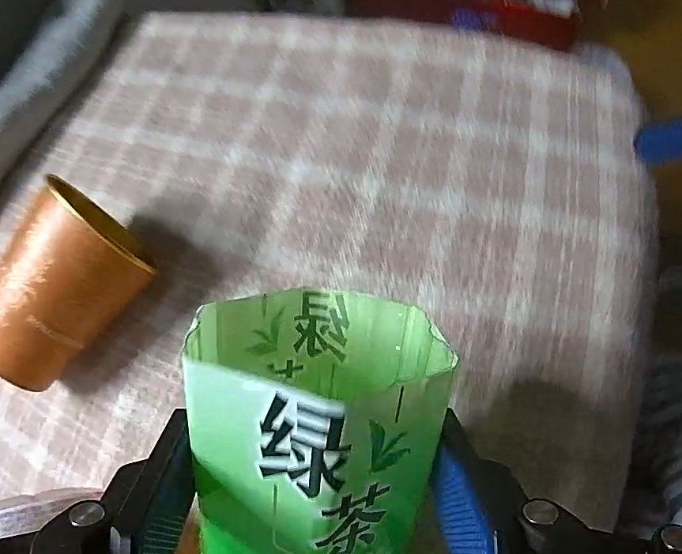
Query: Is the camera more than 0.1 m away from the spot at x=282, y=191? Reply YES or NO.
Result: YES
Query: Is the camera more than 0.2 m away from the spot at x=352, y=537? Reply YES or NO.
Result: NO
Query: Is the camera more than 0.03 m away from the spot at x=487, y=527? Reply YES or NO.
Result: YES
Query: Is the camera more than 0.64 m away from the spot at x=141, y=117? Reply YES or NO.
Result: NO
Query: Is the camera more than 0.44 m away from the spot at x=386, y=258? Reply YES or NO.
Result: NO
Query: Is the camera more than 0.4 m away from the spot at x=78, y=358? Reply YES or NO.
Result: NO
